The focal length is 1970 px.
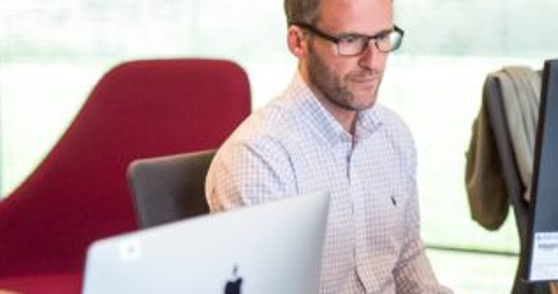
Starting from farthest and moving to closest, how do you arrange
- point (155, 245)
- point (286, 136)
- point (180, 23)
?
point (180, 23) → point (286, 136) → point (155, 245)

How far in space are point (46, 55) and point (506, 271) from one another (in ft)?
6.38

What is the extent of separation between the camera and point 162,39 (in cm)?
689

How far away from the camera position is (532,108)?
4494mm

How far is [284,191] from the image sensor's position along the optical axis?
10.7 feet

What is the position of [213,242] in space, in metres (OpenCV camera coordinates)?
(-0.06, 0.09, 1.82)

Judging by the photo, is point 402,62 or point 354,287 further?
point 402,62

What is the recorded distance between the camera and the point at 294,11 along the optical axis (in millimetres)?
3379

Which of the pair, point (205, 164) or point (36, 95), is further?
point (36, 95)

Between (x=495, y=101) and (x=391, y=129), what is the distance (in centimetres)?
91

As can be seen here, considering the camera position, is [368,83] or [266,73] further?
[266,73]

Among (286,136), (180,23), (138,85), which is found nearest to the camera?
(286,136)

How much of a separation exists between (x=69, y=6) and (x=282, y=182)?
12.8ft

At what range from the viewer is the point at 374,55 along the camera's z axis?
3.32 meters

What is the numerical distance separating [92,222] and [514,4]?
151 cm

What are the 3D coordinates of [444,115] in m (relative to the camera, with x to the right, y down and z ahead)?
(0.53, -0.10, 6.29)

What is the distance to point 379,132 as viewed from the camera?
353cm

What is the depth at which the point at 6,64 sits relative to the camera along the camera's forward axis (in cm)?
720

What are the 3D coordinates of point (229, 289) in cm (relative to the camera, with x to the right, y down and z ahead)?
(-5, 13, 186)

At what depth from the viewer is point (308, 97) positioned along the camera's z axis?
3.38 m

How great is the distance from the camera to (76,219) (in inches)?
221

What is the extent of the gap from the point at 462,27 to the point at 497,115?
1860mm

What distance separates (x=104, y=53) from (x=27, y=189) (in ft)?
4.85
